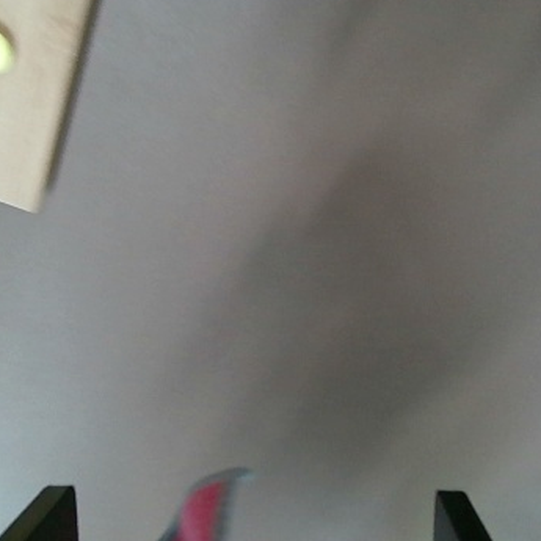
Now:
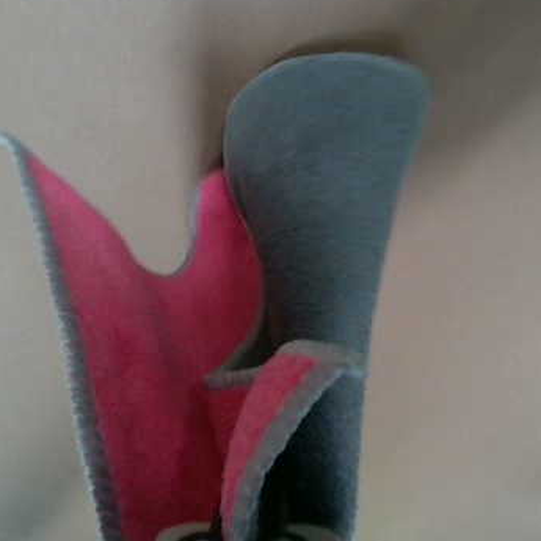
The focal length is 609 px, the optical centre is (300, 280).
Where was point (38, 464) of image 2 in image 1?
[170, 512]
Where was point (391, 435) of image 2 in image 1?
[440, 463]
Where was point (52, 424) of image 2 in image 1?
[179, 482]
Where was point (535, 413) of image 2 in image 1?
out of view
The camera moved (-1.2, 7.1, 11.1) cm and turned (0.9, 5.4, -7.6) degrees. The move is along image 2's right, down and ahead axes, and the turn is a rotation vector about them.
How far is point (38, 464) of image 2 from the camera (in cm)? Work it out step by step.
Match in image 1: (170, 512)
Lens distortion: small
With the camera's turn undone = (170, 512) rotated by (-0.9, -5.4, 7.6) degrees = (76, 506)
Disparity in y = 506 - 464 = 42 px
Pixels from centre = 506 - 280 = 226 px
Depth = (focal length · move down - pixels from centre · move ahead) / disparity = (609 · 7.1 - 226 · 11.1) / 42 = (4323.9 - 2508.6) / 42 = 1815.3 / 42 = 43.2 cm
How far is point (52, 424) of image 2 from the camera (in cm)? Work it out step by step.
Match in image 1: (179, 482)
Lens distortion: small
With the camera's turn undone = (179, 482) rotated by (-0.9, -5.4, 7.6) degrees = (90, 476)
Disparity in y = 476 - 424 = 52 px
Pixels from centre = 476 - 280 = 196 px
Depth = (focal length · move down - pixels from centre · move ahead) / disparity = (609 · 7.1 - 196 · 11.1) / 52 = (4323.9 - 2175.6) / 52 = 2148.3 / 52 = 41.3 cm
